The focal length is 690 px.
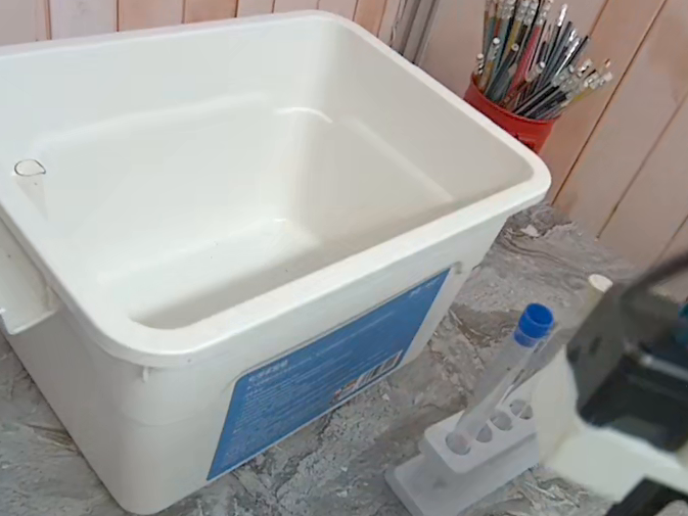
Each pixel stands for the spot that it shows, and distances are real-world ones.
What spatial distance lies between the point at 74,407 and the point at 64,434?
48 mm

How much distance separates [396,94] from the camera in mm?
540

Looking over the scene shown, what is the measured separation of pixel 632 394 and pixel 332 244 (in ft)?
1.472

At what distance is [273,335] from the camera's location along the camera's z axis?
335 mm

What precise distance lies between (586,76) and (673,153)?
0.182 m

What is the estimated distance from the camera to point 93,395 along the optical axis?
1.125 ft

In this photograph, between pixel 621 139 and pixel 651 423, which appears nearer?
pixel 651 423

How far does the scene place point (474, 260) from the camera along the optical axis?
1.597 ft

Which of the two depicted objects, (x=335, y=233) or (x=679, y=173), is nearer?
(x=335, y=233)

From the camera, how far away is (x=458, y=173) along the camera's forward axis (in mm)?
512

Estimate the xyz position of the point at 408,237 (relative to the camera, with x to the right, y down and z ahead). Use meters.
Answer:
(0.033, -0.008, 0.372)

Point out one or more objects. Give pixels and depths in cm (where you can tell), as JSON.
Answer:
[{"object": "white six-hole rack", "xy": [460, 464], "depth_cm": 42.9}, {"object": "blue-capped test tube", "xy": [513, 362]}]

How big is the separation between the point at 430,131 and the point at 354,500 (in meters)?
0.255

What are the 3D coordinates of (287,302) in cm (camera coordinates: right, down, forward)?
(-2.6, 2.1, 30.9)

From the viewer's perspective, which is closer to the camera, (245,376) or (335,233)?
(245,376)

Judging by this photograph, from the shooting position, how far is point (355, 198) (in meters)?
0.586

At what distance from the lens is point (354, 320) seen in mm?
397

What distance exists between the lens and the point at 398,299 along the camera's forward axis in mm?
430
